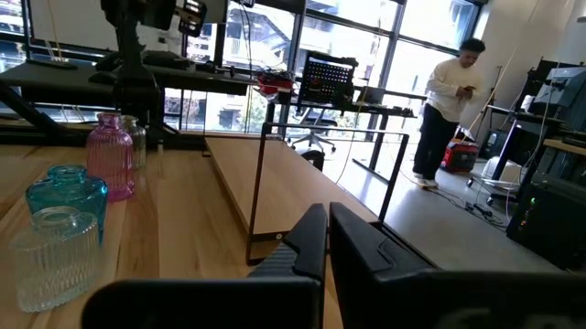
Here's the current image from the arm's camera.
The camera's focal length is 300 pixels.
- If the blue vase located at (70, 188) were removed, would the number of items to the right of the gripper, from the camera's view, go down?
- no
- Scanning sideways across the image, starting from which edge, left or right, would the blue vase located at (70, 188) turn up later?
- right
